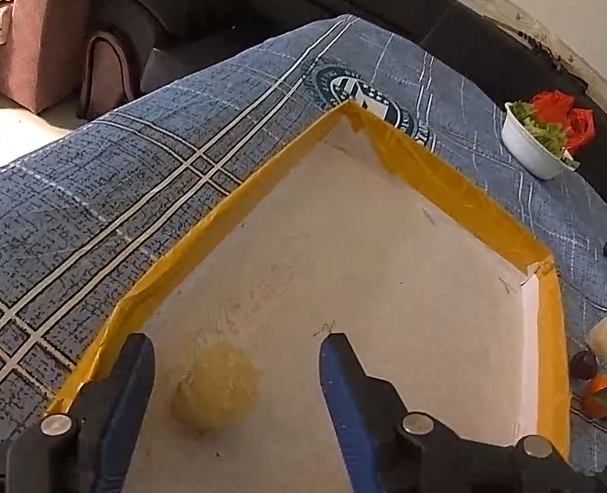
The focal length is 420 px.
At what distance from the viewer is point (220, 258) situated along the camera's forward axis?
0.681 ft

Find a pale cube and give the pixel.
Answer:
[605, 339]

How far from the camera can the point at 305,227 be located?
25.2 centimetres

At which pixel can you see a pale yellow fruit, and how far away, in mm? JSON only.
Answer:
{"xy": [216, 396], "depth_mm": 136}

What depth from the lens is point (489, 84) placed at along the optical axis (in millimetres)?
1376

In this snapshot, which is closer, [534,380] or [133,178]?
[133,178]

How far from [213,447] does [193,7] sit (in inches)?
53.58

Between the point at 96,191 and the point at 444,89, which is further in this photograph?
the point at 444,89

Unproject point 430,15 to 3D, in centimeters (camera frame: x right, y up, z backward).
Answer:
(50.0, 83.5, -132.4)

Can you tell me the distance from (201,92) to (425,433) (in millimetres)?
294

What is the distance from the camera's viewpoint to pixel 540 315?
28.7 centimetres

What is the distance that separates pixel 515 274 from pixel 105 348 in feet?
1.10

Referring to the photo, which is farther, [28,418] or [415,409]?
[415,409]

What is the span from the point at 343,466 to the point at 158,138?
213 millimetres

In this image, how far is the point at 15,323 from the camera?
0.447 feet

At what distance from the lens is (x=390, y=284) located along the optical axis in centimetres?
25.8

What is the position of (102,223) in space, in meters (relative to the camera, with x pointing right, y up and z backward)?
(-0.097, 0.011, -0.186)

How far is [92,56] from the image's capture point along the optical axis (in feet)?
3.81

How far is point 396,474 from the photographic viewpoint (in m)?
0.07
